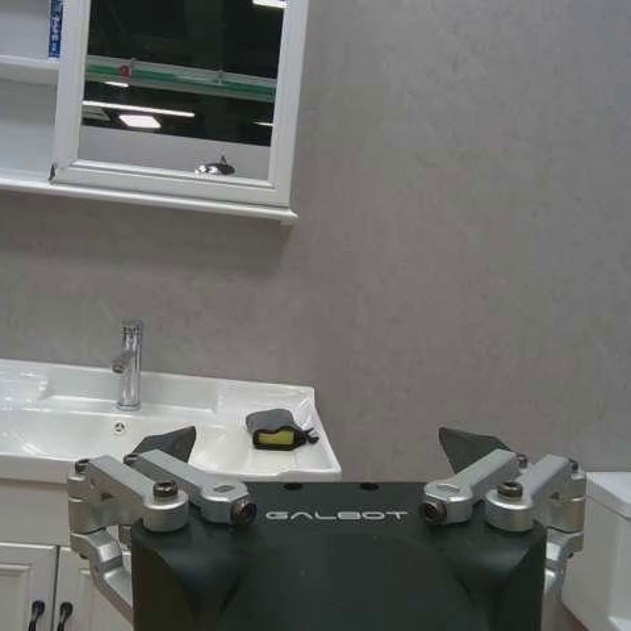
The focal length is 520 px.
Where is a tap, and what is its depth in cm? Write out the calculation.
Position in the image: (129, 360)
Opposite edges: (124, 410), (129, 320)
Size in pixels = √((129 - 124)² + (410 - 320)²) = 90 px
Actual size ≈ 19.5 cm
Depth = focal length × actual size / size in pixels = 520 × 19.5 / 90 = 112.7 cm
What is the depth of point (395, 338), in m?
1.181
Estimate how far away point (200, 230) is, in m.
1.140
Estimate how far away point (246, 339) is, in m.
1.165
